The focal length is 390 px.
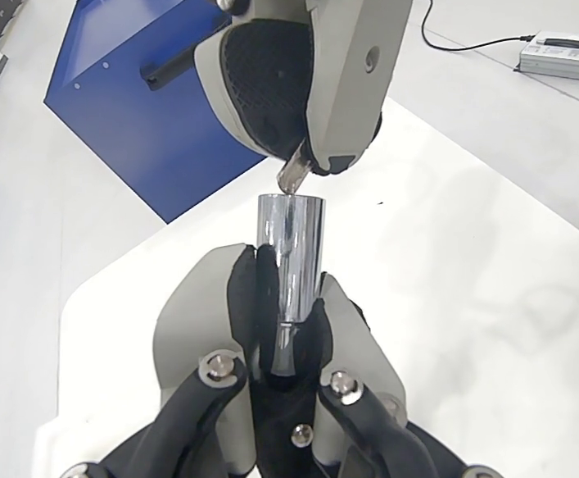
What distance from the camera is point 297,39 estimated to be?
115 mm

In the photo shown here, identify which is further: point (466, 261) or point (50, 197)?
point (50, 197)

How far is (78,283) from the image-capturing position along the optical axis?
174.0 cm

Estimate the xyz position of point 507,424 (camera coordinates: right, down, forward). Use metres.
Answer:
(0.163, 0.137, 0.276)

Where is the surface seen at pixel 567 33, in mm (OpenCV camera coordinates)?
(901, -667, 1301)

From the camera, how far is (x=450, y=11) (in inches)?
71.51

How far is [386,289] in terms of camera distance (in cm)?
39.1

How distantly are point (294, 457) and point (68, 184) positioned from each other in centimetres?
270.6

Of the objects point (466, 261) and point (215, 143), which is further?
point (215, 143)

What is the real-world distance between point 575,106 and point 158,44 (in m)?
1.255

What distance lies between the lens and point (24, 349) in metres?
1.617

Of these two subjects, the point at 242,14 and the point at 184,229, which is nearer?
the point at 242,14

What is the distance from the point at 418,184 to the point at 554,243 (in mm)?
156

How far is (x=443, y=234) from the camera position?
40.1 cm

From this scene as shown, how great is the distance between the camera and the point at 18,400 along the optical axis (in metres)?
1.443

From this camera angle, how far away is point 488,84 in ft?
4.763

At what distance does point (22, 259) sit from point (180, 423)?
2495mm
